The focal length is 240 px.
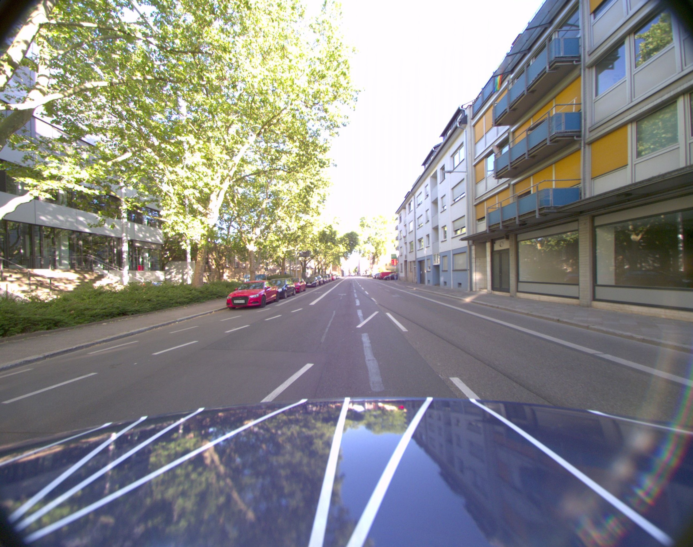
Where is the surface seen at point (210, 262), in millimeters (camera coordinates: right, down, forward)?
(-23473, -2307, 41611)

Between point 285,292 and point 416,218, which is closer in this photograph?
point 285,292

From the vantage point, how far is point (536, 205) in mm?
9509

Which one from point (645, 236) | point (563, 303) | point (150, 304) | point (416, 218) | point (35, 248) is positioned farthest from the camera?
point (416, 218)

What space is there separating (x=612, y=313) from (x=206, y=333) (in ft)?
43.8

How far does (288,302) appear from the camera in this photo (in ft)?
50.8

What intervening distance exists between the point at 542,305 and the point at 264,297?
42.8ft

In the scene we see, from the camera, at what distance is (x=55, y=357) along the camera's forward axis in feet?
18.2

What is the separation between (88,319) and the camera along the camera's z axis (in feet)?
26.6

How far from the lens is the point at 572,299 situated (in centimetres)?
970

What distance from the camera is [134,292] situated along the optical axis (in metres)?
11.8

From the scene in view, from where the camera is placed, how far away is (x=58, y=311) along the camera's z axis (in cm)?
823

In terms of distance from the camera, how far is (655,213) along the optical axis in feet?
23.0

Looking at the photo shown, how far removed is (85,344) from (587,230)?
1629 cm

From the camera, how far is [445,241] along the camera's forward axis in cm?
2219

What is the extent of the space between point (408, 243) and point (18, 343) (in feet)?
119

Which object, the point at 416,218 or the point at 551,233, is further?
the point at 416,218

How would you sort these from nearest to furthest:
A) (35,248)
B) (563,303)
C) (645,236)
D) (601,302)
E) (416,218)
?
(601,302)
(563,303)
(645,236)
(35,248)
(416,218)

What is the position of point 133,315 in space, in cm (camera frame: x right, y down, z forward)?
(-861, 159, 977)

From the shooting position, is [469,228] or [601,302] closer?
[601,302]

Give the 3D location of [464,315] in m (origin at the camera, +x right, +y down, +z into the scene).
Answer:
(4.51, 1.53, 9.38)

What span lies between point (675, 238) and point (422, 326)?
15966 mm

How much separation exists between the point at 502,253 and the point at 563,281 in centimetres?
315
